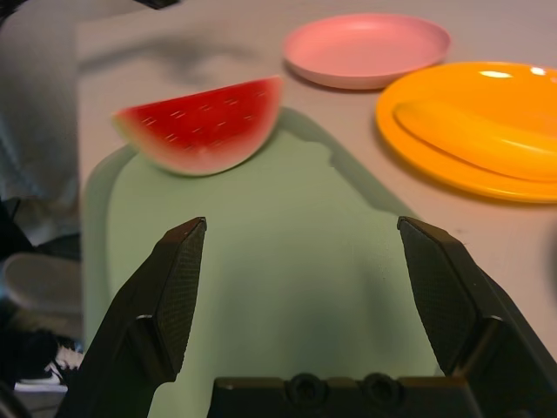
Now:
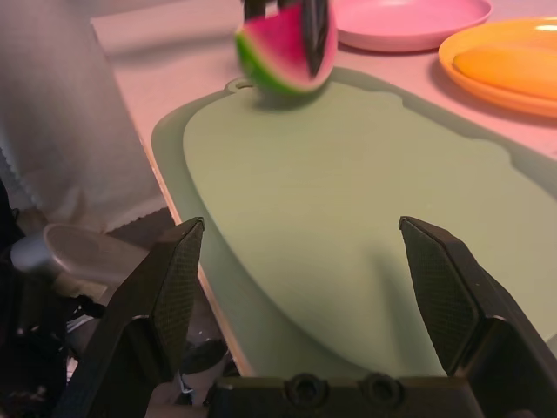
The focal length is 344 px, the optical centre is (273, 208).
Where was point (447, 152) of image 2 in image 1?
[354, 227]
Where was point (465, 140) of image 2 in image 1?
[376, 213]
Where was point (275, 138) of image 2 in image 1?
[194, 196]
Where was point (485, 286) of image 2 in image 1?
on the gripper
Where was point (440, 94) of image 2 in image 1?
[373, 148]
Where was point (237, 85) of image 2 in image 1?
hidden
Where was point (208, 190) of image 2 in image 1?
[116, 254]
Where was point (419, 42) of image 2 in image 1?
[369, 81]
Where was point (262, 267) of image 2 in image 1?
hidden
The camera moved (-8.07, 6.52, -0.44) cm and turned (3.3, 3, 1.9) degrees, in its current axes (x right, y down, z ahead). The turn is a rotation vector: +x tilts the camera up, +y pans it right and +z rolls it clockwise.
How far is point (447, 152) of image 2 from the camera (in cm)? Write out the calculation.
In image 1: (354, 227)
Lens distortion: small
Without the rotation = (354, 227) rotated by (-3.3, -3, -1.9) degrees = (336, 244)
Shift in x = 336 − 447 = -111 px
Pixels from centre = 336 − 273 = 63 px
Depth = (focal length × move right − pixels from centre × move ahead) / shift = (344 × (-8.07) − 63 × (-0.44)) / (-111) = (-2776.08 − (-27.72)) / (-111) = -2748.36 / (-111) = 24.8 cm
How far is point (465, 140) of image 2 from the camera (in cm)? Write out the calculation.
In image 1: (376, 213)
Lens distortion: small
Without the rotation = (376, 213) rotated by (-3.3, -3, -1.9) degrees = (357, 230)
Shift in x = 357 − 465 = -108 px
Pixels from centre = 357 − 273 = 84 px
Depth = (focal length × move right − pixels from centre × move ahead) / shift = (344 × (-8.07) − 84 × (-0.44)) / (-108) = (-2776.08 − (-36.96)) / (-108) = -2739.12 / (-108) = 25.4 cm
